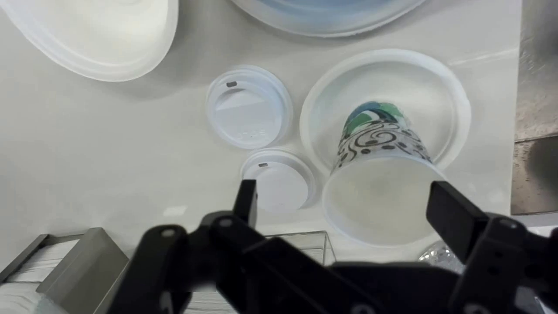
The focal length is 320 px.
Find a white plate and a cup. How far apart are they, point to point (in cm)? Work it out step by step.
White plate: at (398, 76), depth ≈ 27.5 cm
Cup: at (384, 171), depth ≈ 20.4 cm
Gap in the image plane ≈ 8.6 cm
Depth gap = 27.5 − 20.4 = 7.1 cm
Straight-line distance = √(gap in the image plane² + depth gap²) = √(8.6² + 7.1²) = 11.2 cm
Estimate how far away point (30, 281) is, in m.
0.440
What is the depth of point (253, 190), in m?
0.143
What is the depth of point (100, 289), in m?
0.475
